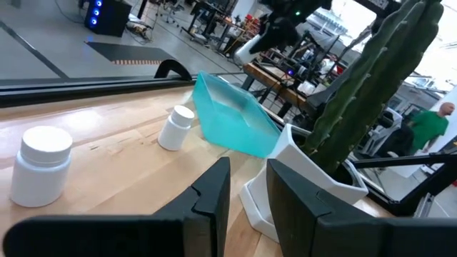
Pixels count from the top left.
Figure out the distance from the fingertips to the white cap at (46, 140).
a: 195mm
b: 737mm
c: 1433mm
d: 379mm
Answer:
a
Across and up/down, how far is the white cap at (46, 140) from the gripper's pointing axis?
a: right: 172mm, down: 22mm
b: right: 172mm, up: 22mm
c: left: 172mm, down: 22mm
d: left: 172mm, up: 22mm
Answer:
c
